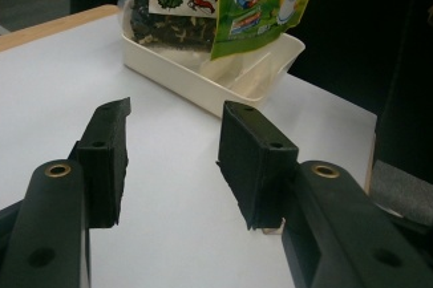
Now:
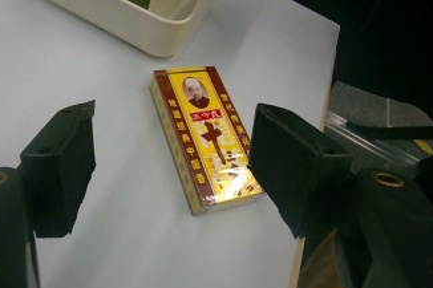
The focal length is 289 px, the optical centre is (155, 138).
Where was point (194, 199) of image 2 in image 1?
hidden
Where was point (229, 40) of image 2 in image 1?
[285, 119]
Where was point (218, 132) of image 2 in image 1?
hidden
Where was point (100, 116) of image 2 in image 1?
[195, 158]
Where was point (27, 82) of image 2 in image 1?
[146, 132]
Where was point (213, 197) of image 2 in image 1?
hidden
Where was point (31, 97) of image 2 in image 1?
[149, 141]
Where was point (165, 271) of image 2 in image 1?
[245, 267]
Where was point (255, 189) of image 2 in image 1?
hidden
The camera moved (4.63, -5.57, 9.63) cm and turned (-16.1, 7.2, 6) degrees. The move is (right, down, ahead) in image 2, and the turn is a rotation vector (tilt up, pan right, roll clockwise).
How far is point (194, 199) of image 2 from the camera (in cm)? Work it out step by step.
Same point in image 1: hidden, so can't triangulate
Depth by eye ~ 20.2 cm
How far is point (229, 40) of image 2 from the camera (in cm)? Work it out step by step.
Same point in image 1: (285, 119)
Lens distortion: small
Without the rotation = (285, 119) rotated by (16.1, -7.2, -6) degrees = (243, 24)
Parallax in y = 24 - 40 = -16 px
Pixels from centre = 24 - 138 = -114 px
Depth = (focal length * move down - pixels from centre * move ahead) / parallax = (289 * (-5.57) - (-114) * 9.63) / (-16) = (-1609.73 - (-1097.82)) / (-16) = -511.91 / (-16) = 32.0 cm
